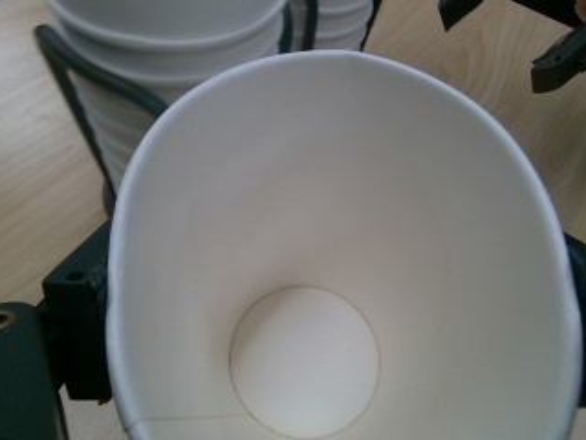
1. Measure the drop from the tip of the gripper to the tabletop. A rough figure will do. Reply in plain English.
The tool tip's height over the tabletop is 0.13 m.
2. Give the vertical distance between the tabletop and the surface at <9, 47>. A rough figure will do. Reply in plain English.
Relative to the tabletop, the height of the surface at <9, 47> is 0.00 m.
